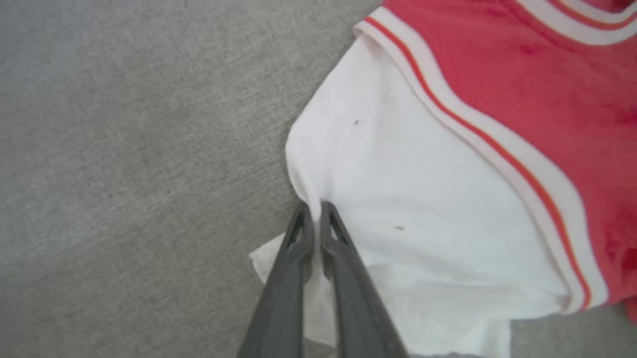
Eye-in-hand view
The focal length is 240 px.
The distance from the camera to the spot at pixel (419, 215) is 3.8 in.
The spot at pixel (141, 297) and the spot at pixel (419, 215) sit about 4.5 in from each other.
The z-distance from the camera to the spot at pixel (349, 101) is 4.2 in.
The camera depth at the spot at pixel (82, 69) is 4.3 in.
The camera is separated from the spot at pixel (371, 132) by 4.1 in.
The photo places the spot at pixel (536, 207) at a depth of 4.0 in.
